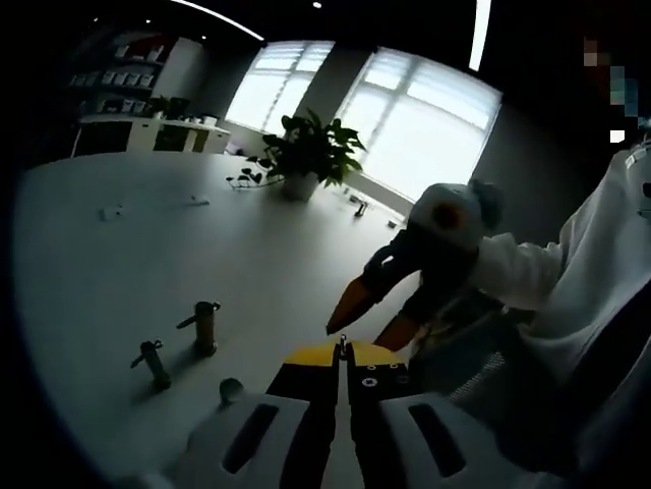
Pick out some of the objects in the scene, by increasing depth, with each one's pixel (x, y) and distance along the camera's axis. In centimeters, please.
small white plastic part: [193, 200]; 45.3 cm
green potted plant: [309, 154]; 73.8 cm

